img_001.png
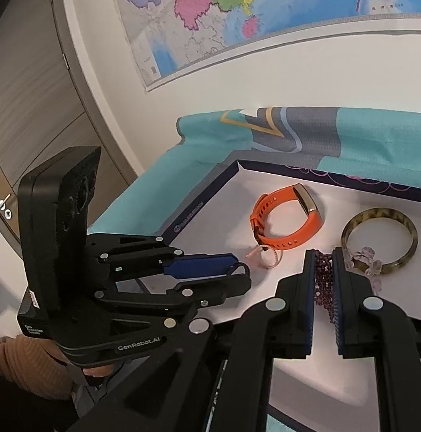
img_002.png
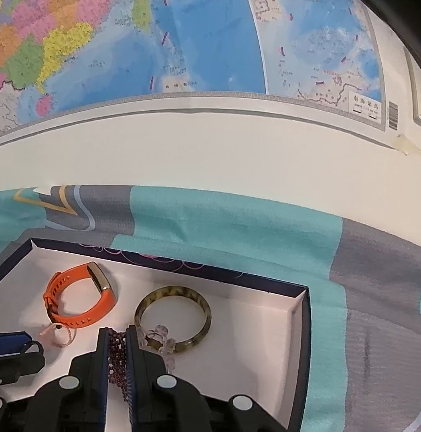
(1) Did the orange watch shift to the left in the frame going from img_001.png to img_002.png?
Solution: yes
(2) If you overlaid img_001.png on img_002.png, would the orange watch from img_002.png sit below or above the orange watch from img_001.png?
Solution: below
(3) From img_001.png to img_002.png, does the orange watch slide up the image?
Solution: no
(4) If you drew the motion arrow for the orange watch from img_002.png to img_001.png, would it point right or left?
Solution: right
